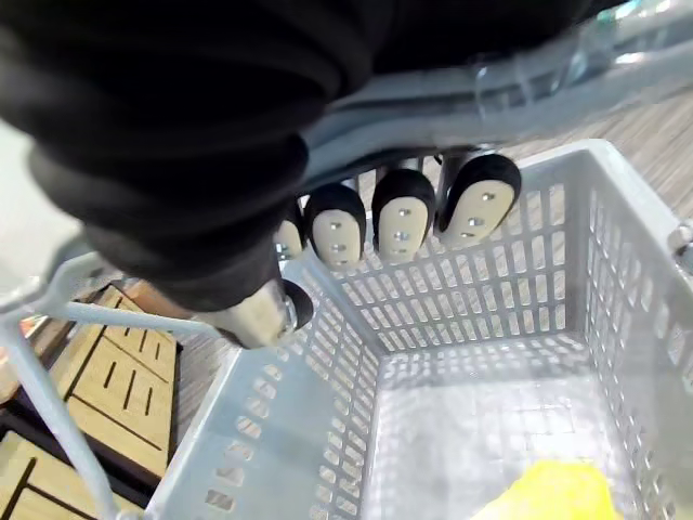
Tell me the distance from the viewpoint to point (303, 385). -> 282 millimetres
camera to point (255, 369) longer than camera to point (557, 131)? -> yes
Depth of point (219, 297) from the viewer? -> 73 millimetres
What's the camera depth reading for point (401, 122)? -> 65 millimetres
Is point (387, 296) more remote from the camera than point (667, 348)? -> yes
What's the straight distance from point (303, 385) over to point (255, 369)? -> 59 millimetres
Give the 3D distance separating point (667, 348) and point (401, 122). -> 155 millimetres
